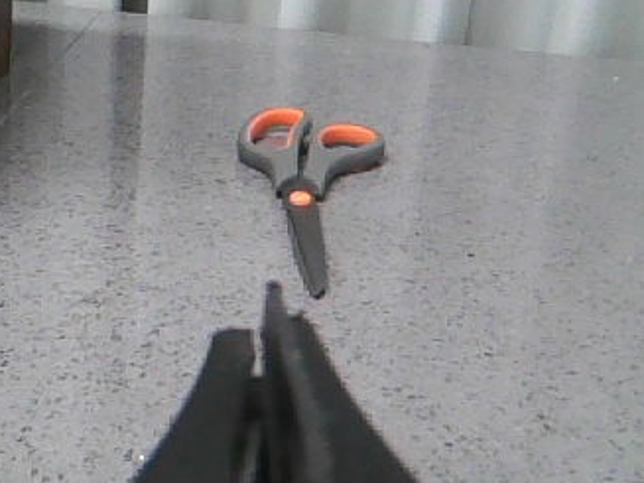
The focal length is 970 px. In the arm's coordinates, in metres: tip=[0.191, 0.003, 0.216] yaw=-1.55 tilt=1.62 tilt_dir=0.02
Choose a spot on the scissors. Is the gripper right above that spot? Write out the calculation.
Scissors: at (300, 174)
Where the gripper would land: below the picture
Gap right in the picture ~ 0.023 m
Gap up in the picture ~ 0.348 m
Picture right, in the arm's axes = (cos(yaw), sin(yaw)) = (cos(-1.55), sin(-1.55)) = (0.021, -1.000)
Picture up, in the arm's axes = (-sin(yaw), cos(yaw)) = (1.000, 0.021)
Move = gap right * picture right + gap up * picture up = 0.023 * (0.021, -1.000) + 0.348 * (1.000, 0.021) = (0.348, -0.016) m
Goal = tip + move = (0.191, 0.003) + (0.348, -0.016) = (0.539, -0.013) m
Distance to move = sqrt(0.348**2 + (-0.016)**2) = 0.348 m
Lined up (within 0.02 m)? 0.348 >= 0.02, so no
